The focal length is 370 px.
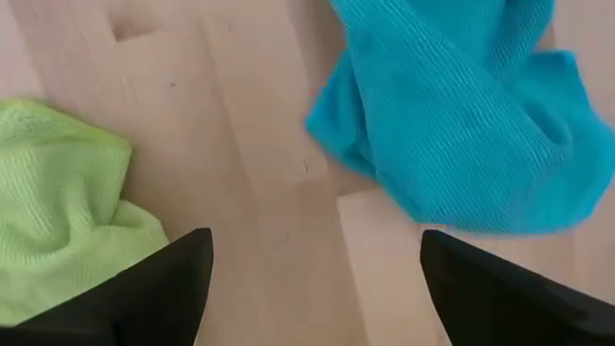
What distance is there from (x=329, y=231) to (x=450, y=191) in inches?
2.98

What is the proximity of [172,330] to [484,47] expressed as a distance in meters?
0.198

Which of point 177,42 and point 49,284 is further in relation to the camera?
point 177,42

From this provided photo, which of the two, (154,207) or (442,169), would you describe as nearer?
(442,169)

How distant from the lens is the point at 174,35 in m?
0.198

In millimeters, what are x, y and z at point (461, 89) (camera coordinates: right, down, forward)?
(68, -37, 168)

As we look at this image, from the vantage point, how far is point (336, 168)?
220mm

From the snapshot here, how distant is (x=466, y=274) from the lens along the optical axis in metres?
0.086

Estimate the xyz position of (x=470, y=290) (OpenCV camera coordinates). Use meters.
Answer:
(0.037, 0.027, 0.084)

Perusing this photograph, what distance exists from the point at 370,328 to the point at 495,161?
135 millimetres

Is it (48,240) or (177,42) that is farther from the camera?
(177,42)

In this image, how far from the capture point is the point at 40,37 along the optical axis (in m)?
0.193

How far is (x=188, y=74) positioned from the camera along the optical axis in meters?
0.203

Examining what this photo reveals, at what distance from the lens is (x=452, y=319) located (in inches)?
3.62

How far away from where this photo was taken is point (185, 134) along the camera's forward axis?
20.9 cm

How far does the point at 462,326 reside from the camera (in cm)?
8.8

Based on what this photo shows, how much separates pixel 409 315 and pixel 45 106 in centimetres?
24.9

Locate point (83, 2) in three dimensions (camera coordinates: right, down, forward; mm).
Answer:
(-118, -90, 192)

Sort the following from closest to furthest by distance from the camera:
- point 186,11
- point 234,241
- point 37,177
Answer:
point 37,177, point 186,11, point 234,241

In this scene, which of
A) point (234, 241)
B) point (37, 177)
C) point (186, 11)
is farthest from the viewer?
point (234, 241)

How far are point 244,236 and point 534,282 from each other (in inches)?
6.73

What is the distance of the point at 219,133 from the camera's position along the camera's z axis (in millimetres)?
210

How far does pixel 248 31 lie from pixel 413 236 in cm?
15.5
